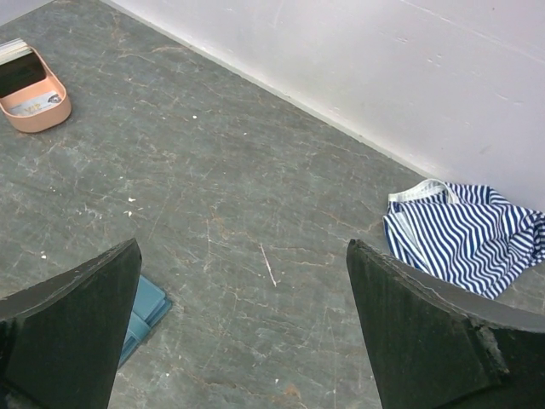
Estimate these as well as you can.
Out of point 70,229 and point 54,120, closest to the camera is point 70,229.
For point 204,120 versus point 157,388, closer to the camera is point 157,388.
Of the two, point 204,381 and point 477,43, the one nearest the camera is point 204,381.
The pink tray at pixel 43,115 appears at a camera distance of twenty-three inches.
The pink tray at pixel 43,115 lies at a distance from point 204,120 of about eleven inches.
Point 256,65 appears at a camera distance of twenty-nine inches.
